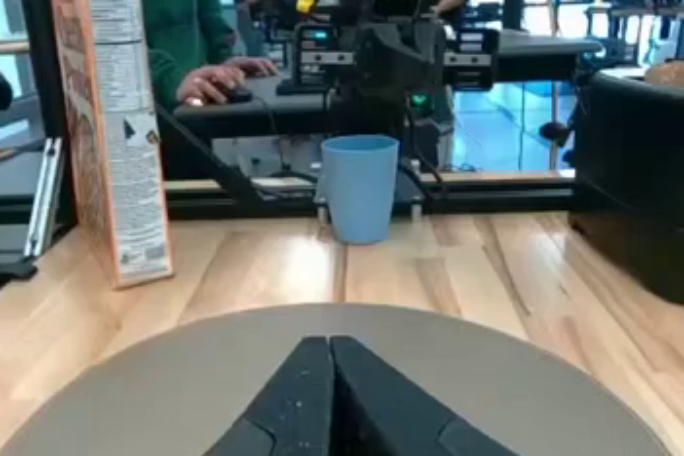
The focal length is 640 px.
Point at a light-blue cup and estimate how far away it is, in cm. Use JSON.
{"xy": [357, 188], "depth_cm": 65.6}
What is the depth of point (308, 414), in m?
0.075
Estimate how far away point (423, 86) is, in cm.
49.6
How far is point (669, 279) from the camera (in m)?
0.506
